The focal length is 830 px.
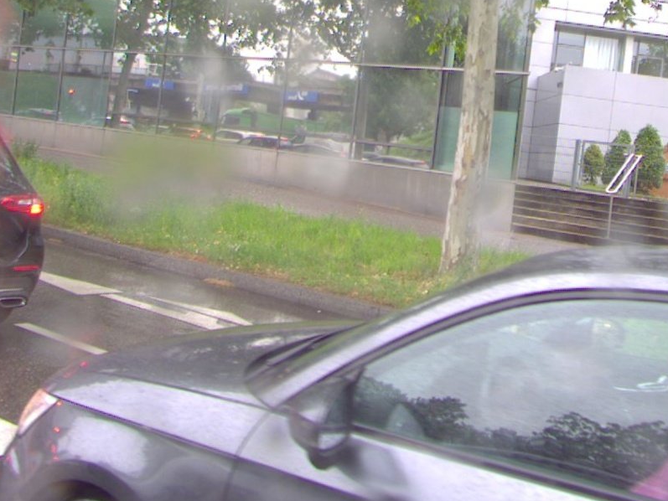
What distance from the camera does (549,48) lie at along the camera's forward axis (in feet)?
137

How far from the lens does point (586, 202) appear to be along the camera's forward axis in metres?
19.1

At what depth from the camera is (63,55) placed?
29390mm

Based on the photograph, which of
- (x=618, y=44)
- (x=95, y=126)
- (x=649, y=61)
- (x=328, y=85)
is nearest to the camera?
(x=328, y=85)

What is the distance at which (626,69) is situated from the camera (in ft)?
139

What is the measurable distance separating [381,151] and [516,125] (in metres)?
3.87

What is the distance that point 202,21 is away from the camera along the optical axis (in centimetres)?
3759

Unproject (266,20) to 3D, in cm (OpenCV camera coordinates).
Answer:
(-270, -903, 3350)

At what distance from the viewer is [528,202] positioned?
19.7 m

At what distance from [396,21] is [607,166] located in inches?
392

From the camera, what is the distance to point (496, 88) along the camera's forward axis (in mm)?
9711

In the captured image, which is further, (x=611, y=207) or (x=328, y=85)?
(x=328, y=85)

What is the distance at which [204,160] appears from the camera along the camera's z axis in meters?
25.4

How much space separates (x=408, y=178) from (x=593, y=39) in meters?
26.9

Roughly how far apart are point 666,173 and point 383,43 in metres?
12.4

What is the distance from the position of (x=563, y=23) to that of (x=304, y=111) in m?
24.1

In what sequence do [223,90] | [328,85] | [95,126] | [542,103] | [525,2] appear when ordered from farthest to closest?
[542,103] > [95,126] > [223,90] > [328,85] > [525,2]

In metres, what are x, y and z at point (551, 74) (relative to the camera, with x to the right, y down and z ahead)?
(10.61, -8.24, 38.94)

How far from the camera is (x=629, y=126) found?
1427 inches

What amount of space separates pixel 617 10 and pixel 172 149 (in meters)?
17.2

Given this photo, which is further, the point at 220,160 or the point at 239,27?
the point at 239,27

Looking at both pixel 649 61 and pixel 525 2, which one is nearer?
pixel 525 2

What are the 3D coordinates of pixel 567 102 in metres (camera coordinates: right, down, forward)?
(10.62, -6.42, 36.27)
